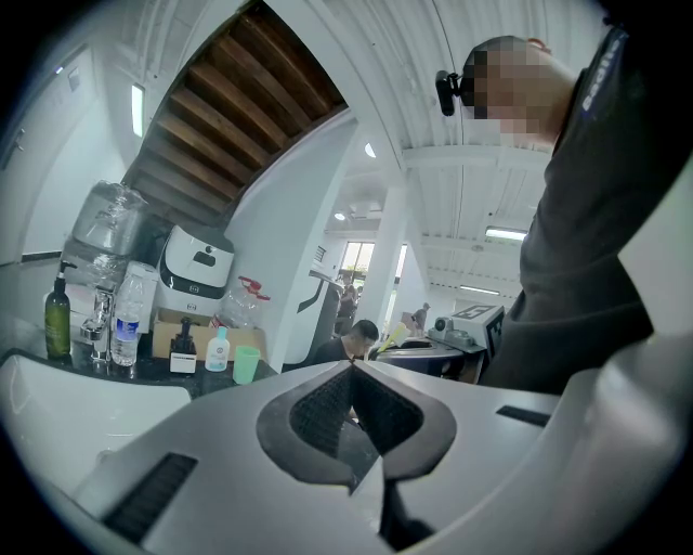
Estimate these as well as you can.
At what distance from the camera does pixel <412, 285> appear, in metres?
4.815 m.
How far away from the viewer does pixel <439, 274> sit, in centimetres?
422.1 cm.
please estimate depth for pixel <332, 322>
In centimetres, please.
157.8 cm.
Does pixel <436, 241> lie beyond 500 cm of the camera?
No.
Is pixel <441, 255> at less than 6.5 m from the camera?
Yes.
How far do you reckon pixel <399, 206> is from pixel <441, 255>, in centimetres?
247.4 cm.
